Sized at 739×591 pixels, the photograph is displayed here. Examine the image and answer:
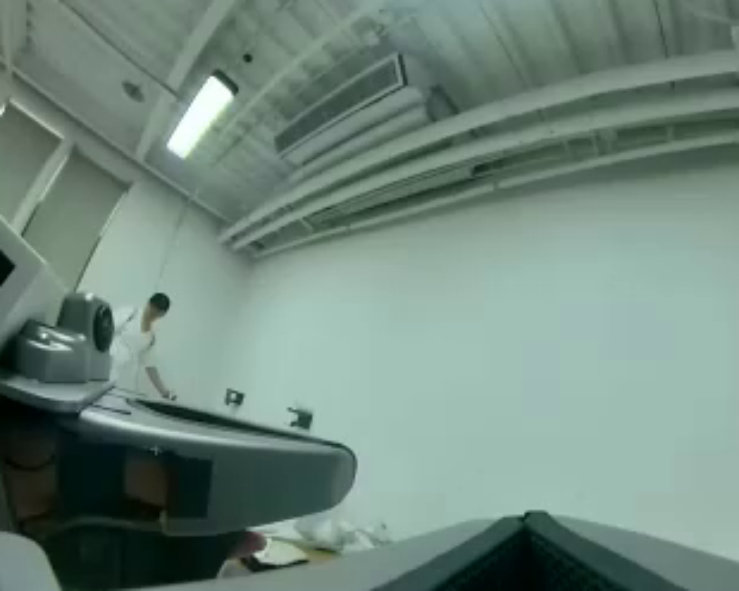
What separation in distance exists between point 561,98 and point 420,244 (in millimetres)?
1154

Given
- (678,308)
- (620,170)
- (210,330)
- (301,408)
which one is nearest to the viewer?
(678,308)

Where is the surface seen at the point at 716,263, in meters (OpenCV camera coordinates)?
(1.197, -0.160, 0.883)

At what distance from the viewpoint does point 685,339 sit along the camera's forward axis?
0.869 m

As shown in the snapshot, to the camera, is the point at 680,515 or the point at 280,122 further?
the point at 280,122

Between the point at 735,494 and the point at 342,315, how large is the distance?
2.259 metres

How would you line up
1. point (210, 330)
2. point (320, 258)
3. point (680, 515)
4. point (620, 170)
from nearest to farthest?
point (680, 515) → point (620, 170) → point (320, 258) → point (210, 330)

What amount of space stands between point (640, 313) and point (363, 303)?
63.82 inches

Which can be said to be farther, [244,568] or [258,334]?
[258,334]

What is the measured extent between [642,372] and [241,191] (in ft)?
11.422

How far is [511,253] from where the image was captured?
163.2 cm

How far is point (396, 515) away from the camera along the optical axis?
1.444m

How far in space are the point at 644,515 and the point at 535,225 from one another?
1.361 meters

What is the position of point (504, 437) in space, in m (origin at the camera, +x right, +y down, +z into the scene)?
(0.480, 0.540, 1.230)

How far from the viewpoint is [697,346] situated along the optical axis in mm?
827

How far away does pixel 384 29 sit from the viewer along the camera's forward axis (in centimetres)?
170.4

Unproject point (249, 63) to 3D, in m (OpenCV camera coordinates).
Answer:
(-0.844, -1.433, 2.246)

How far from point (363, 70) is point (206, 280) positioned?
8.438ft

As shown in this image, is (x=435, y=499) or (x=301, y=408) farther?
(x=301, y=408)

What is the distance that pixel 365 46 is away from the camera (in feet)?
6.042

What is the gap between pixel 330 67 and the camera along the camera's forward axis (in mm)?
2037

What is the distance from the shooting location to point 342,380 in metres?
2.142

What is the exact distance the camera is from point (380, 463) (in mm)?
1648
